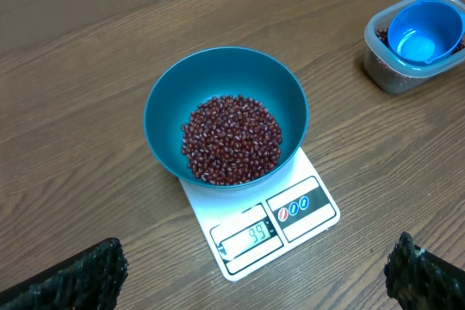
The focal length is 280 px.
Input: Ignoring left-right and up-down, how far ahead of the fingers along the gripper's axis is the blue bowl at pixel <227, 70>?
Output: 28.4cm
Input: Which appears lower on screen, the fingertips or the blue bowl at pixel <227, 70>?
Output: The fingertips
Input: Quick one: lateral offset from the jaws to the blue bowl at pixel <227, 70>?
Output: 4.2cm to the left
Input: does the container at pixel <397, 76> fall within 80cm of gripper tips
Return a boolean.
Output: True
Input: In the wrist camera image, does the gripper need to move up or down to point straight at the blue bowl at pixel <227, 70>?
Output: Up
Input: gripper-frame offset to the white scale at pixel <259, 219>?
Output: 0.2cm to the left / 13.8cm down / 19.0cm forward
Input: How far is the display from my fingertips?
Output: 23.3cm
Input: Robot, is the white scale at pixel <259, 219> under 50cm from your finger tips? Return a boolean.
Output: True
